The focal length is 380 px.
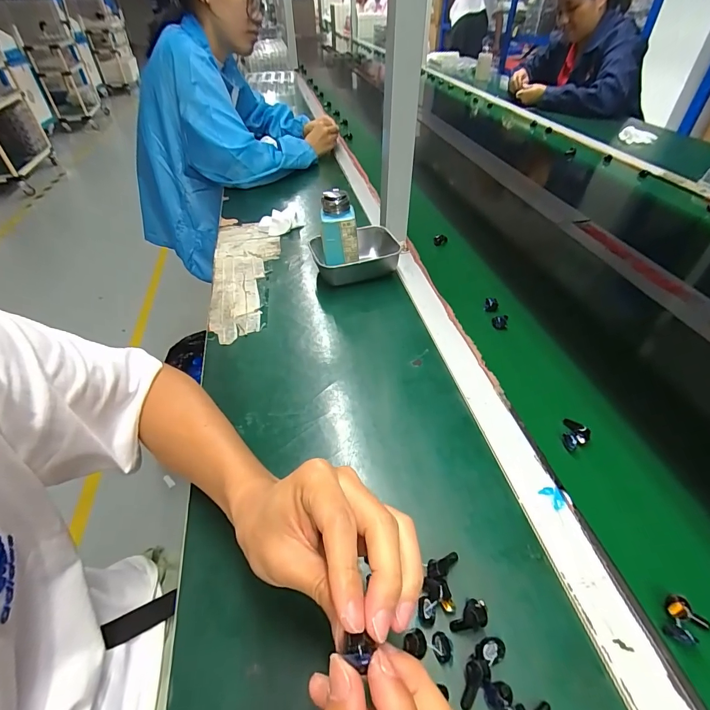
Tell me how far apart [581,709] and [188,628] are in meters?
0.276

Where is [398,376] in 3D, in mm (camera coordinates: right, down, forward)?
(53, 26, 468)

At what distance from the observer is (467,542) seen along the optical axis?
0.325 m

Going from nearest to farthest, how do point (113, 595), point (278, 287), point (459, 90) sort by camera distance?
1. point (113, 595)
2. point (278, 287)
3. point (459, 90)

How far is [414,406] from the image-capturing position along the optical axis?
436 millimetres

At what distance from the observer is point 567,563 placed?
31.1 cm

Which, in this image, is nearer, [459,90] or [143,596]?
[143,596]

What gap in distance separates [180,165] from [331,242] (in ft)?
2.169

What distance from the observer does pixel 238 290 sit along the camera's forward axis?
1.978ft

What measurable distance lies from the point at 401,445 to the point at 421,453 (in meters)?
0.021

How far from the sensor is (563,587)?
299 millimetres

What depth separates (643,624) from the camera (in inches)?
11.09

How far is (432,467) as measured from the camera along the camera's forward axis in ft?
1.234

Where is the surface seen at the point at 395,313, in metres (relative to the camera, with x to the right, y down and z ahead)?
(0.061, -0.062, 0.572)

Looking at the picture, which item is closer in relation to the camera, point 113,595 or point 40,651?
point 40,651

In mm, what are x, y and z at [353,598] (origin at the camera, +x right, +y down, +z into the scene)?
(-1, 111, 176)

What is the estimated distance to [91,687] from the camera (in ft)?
1.051

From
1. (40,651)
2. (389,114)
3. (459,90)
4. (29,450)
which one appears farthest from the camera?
(459,90)

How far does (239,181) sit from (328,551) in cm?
94.8

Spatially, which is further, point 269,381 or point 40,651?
point 269,381

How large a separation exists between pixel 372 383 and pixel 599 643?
0.974 ft

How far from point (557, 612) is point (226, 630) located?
24.8 cm

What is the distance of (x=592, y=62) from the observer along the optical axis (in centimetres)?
144.0
